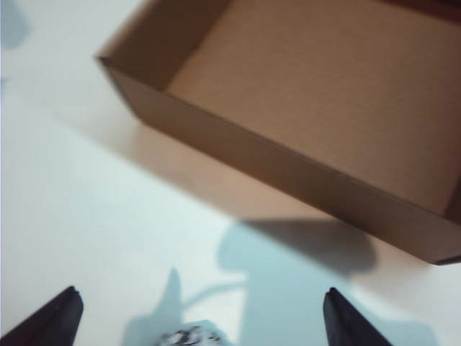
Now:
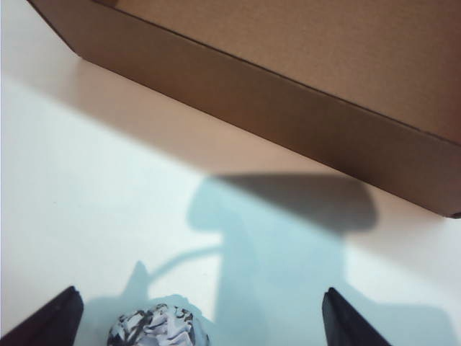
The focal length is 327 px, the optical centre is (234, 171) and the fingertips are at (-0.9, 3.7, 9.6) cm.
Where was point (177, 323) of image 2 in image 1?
[209, 342]
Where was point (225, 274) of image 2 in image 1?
[249, 306]
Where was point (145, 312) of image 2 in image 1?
[184, 332]
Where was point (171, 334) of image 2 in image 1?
out of view
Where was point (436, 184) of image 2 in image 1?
[418, 237]
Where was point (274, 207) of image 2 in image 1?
[289, 250]
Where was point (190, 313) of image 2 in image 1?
[219, 335]
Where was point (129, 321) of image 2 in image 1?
[170, 338]
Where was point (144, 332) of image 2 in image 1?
out of view
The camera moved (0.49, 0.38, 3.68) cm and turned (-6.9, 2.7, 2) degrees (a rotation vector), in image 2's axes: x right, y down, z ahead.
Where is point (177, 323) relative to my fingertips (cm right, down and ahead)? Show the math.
Match in image 1: (209, 342)
Lens distortion: small
Corrected for the turn = (209, 342) rotated by (6.9, -2.7, -2) degrees = (200, 296)
Disparity in y = 296 - 323 = -27 px
Pixels from centre = 296 - 171 = 125 px
Depth = (focal length * move down - pixels from centre * move ahead) / disparity = (327 * 0.38 - 125 * 3.68) / (-27) = (124.26 - 460) / (-27) = -335.74 / (-27) = 12.4 cm
Right of the camera = (x - centre x) * depth / focal length = (177 - 234) * 12.4 / 327 = -2.2 cm
Down from the camera = (y - centre y) * depth / focal length = (323 - 171) * 12.4 / 327 = 5.8 cm
Offset = (right, down, depth) - fingertips = (-2.2, 5.8, 12.4) - (-0.9, 3.7, 9.6) = (-1.3, 2.1, 2.8) cm
Would the fingertips close on that exact spot? no
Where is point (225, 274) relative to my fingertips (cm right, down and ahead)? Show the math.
Match in image 1: (249, 306)
Lens distortion: small, but there's too little parallax to triangulate reliably
Depth ≈ 14.5 cm
Right of the camera = (x - centre x) * depth / focal length = (225 - 234) * 14.5 / 327 = -0.4 cm
Down from the camera = (y - centre y) * depth / focal length = (274 - 171) * 14.5 / 327 = 4.6 cm
Offset = (right, down, depth) - fingertips = (-0.4, 4.6, 14.5) - (-0.9, 3.7, 9.6) = (0.5, 0.9, 4.9) cm
Would the fingertips close on that exact spot? no
